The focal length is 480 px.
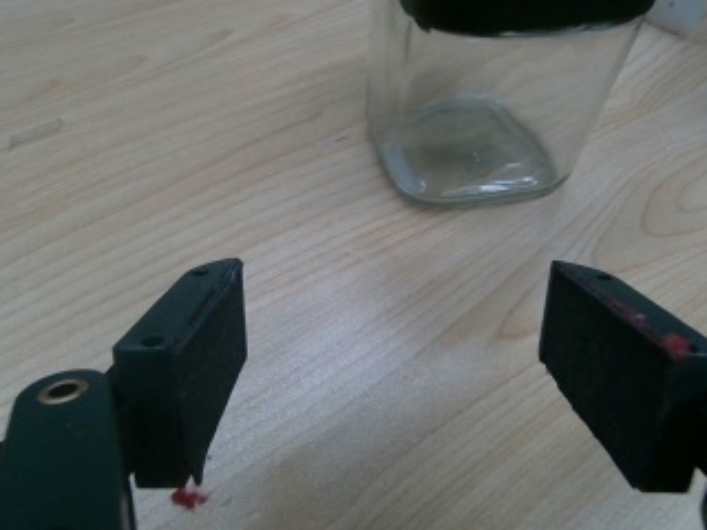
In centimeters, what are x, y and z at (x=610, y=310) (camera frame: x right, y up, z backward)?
(4.2, -0.7, -7.8)

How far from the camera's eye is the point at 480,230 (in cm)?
17.4

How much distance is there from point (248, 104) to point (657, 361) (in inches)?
7.82

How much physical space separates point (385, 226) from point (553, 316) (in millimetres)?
87

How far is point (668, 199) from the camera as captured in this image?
0.612ft

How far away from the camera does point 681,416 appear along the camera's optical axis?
0.217 ft

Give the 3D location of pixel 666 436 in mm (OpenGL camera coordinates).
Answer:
(44, -24, -67)

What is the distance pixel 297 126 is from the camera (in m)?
0.211

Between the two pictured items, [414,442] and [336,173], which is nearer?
[414,442]

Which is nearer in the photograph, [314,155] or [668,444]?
[668,444]

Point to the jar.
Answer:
(482, 109)

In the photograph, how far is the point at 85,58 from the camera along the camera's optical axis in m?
0.244

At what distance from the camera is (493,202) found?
7.22 inches

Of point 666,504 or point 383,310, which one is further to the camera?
point 383,310

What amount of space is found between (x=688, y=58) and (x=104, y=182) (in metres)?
0.297

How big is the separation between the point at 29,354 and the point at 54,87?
0.492 ft

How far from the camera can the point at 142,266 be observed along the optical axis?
160 millimetres

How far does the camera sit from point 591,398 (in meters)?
0.084
